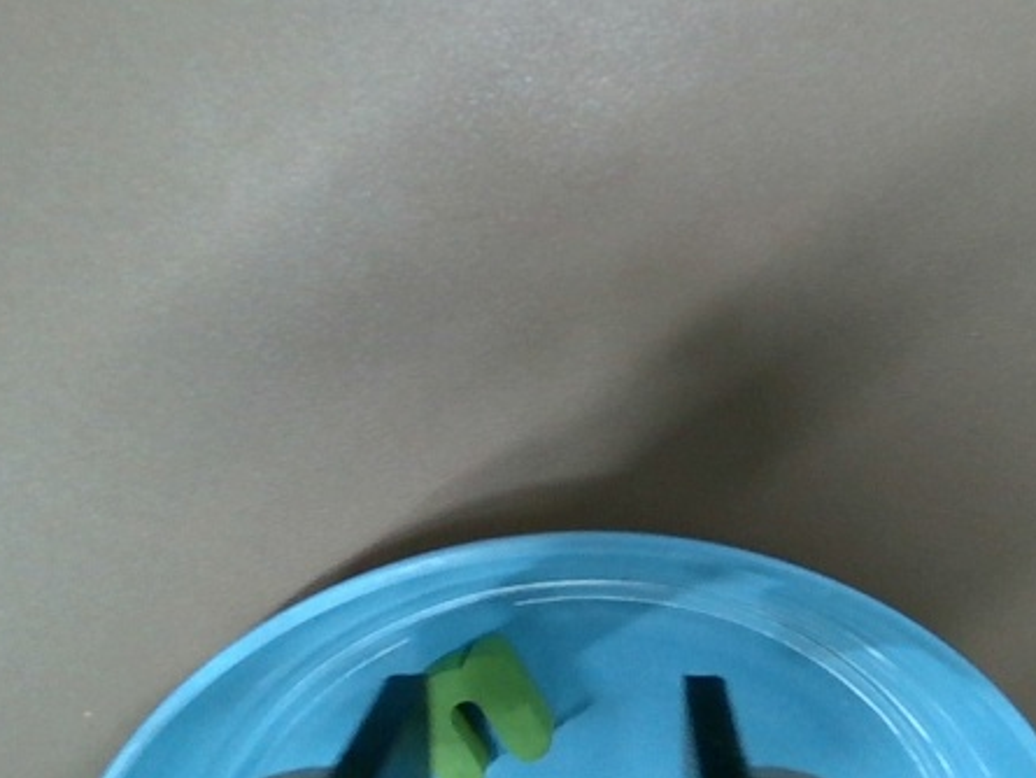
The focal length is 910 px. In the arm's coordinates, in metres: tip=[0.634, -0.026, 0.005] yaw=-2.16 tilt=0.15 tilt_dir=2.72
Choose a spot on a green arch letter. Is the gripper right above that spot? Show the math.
Green arch letter: at (513, 709)
Where the gripper would land: (554, 703)
Error right in the picture: about -0.007 m
Error up in the picture: about 0.001 m
Picture right, in the arm's axes = (cos(yaw), sin(yaw)) = (cos(-2.16), sin(-2.16)) = (-0.556, -0.831)
Picture up, in the arm's axes = (-sin(yaw), cos(yaw)) = (0.831, -0.556)
Move = error right * picture right + error up * picture up = -0.007 * (-0.556, -0.831) + 0.001 * (0.831, -0.556) = (0.005, 0.005) m
New position = tip + move = (0.634, -0.026) + (0.005, 0.005) = (0.639, -0.021) m
Length of the move = sqrt(0.005^2 + 0.005^2) = 0.007 m
Lined up (within 0.02 m)? 0.007 < 0.02, so yes
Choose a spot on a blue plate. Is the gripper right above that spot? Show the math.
Blue plate: at (906, 697)
Where the gripper would land: (554, 703)
Error right in the picture: about 0.065 m
Error up in the picture: about 0.003 m
Picture right, in the arm's axes = (cos(yaw), sin(yaw)) = (cos(-2.16), sin(-2.16)) = (-0.556, -0.831)
Picture up, in the arm's axes = (-sin(yaw), cos(yaw)) = (0.831, -0.556)
Move = error right * picture right + error up * picture up = 0.065 * (-0.556, -0.831) + 0.003 * (0.831, -0.556) = (-0.034, -0.056) m
New position = tip + move = (0.634, -0.026) + (-0.034, -0.056) = (0.600, -0.082) m
Length of the move = sqrt((-0.034)^2 + (-0.056)^2) = 0.066 m
Lined up (within 0.02 m)? 0.066 >= 0.02, so no
